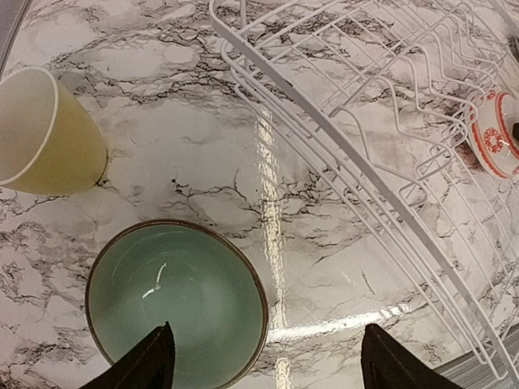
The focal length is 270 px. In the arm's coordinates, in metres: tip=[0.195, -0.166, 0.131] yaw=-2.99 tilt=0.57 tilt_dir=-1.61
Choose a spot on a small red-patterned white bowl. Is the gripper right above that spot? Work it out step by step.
Small red-patterned white bowl: at (495, 145)
Going straight down, the gripper lands at: (253, 299)
Gap right in the picture ≈ 0.248 m
Gap up in the picture ≈ 0.119 m
Picture right, in the arm's axes = (cos(yaw), sin(yaw)) = (cos(-2.99), sin(-2.99)) = (-0.989, -0.151)
Picture up, in the arm's axes = (-sin(yaw), cos(yaw)) = (0.151, -0.989)
Move = gap right × picture right + gap up × picture up = 0.248 × (-0.989, -0.151) + 0.119 × (0.151, -0.989) = (-0.227, -0.155) m
Goal = tip + move = (0.195, -0.166) + (-0.227, -0.155) = (-0.032, -0.321) m
Length of the move = √((-0.227)² + (-0.155)²) = 0.275 m
Lined up (within 0.02 m)? 0.275 ≥ 0.02, so no
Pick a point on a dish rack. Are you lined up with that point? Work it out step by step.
Dish rack: at (352, 80)
Going straight down, the gripper lands at: (253, 299)
Gap right in the picture ≈ 0.108 m
Gap up in the picture ≈ 0.195 m
Picture right, in the arm's axes = (cos(yaw), sin(yaw)) = (cos(-2.99), sin(-2.99)) = (-0.989, -0.151)
Picture up, in the arm's axes = (-sin(yaw), cos(yaw)) = (0.151, -0.989)
Move = gap right × picture right + gap up × picture up = 0.108 × (-0.989, -0.151) + 0.195 × (0.151, -0.989) = (-0.077, -0.209) m
Goal = tip + move = (0.195, -0.166) + (-0.077, -0.209) = (0.118, -0.375) m
Length of the move = √((-0.077)² + (-0.209)²) = 0.223 m
Lined up (within 0.02 m)? 0.223 ≥ 0.02, so no
